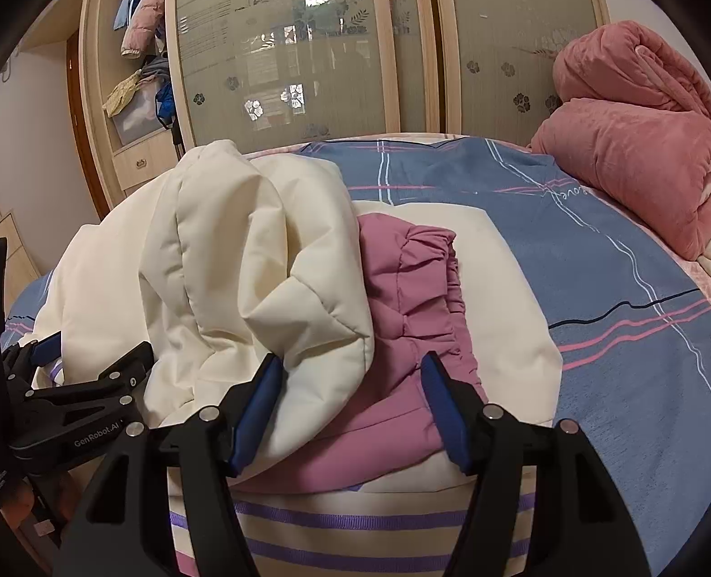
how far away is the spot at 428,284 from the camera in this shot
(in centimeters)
12.9 cm

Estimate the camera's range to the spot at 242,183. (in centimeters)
11.0 cm

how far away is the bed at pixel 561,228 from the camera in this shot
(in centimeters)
30.2 cm

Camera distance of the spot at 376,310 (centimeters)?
12.6 cm

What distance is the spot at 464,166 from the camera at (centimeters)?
51.6 cm

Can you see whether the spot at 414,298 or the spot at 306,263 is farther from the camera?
the spot at 414,298

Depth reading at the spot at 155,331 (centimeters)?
13.8 cm

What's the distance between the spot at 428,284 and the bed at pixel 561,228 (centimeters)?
31.3 cm

